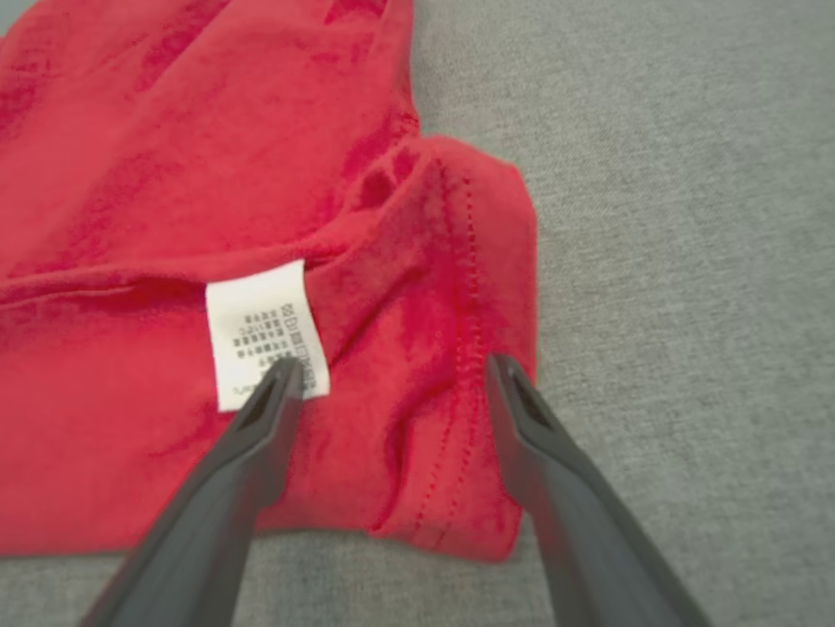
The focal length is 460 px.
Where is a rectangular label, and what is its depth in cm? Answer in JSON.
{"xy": [255, 326], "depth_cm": 10.9}
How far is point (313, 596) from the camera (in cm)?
9.5
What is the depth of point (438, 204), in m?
0.102
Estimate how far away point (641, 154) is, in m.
0.131
